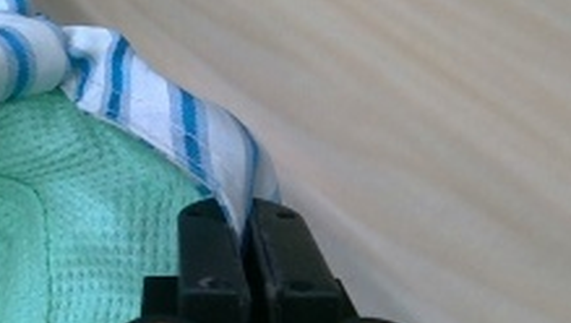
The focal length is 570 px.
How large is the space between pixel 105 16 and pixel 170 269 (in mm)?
122

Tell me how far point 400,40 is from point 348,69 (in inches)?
0.84

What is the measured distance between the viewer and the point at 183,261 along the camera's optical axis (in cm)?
8.0

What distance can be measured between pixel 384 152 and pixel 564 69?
0.07 meters

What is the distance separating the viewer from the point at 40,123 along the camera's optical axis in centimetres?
12.0

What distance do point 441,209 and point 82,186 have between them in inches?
3.89

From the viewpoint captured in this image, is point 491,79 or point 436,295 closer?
point 436,295

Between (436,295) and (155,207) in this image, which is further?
(436,295)

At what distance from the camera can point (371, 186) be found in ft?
0.55

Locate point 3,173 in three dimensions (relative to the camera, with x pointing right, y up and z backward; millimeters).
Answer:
(-65, -2, -122)

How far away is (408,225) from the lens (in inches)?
6.40

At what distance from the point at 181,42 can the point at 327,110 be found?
5.5cm

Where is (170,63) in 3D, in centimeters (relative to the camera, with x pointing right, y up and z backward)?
(-3.8, 3.2, -18.7)

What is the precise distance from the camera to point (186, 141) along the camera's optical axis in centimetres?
9.7

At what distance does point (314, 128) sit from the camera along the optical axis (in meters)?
0.18

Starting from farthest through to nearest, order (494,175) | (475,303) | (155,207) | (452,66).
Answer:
(452,66) > (494,175) > (475,303) > (155,207)

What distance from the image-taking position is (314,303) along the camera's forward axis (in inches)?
2.95

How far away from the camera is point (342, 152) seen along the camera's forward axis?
6.84 inches

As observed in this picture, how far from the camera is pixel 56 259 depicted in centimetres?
11.4

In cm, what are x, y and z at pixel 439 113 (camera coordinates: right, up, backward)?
(4.5, 1.4, -18.4)

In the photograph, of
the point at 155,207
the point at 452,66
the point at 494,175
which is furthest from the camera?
the point at 452,66

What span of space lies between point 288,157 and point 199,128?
0.244ft

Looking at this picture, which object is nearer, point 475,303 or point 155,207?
point 155,207
